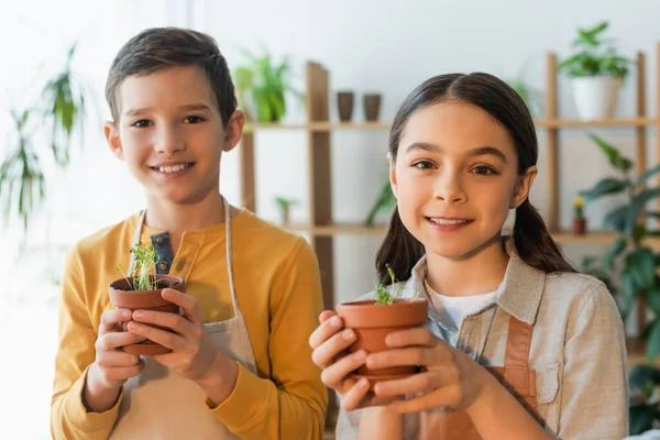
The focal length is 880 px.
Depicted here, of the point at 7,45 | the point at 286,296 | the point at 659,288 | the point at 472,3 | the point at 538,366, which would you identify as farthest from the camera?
the point at 472,3

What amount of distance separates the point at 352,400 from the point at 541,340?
0.44 metres

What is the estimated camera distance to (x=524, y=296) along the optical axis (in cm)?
151

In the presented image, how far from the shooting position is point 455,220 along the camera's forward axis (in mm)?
1443

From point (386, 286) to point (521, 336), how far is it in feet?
1.02

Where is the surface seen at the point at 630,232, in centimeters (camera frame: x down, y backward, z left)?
(6, -388, -133)

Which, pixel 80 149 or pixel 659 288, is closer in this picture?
pixel 80 149

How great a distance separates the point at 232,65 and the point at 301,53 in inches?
15.5

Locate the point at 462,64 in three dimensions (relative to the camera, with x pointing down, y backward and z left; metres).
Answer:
(-0.82, -4.62, -0.70)

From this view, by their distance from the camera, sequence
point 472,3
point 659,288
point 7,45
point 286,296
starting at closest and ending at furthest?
point 286,296, point 7,45, point 659,288, point 472,3

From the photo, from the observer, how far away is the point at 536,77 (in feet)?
14.8

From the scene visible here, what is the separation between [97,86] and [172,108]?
2.22 meters

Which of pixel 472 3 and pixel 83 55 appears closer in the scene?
pixel 83 55

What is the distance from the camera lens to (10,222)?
3.22 meters

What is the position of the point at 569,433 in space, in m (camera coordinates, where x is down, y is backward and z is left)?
(0.34, -1.42, -0.39)

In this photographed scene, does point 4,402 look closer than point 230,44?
Yes

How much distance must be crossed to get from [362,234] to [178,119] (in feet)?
10.0

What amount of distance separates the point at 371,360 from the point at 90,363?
0.76 m

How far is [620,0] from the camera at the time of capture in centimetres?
436

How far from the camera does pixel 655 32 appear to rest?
4312 mm

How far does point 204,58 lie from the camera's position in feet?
5.80

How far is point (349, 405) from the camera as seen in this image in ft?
3.89

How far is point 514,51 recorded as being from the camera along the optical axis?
4531 mm
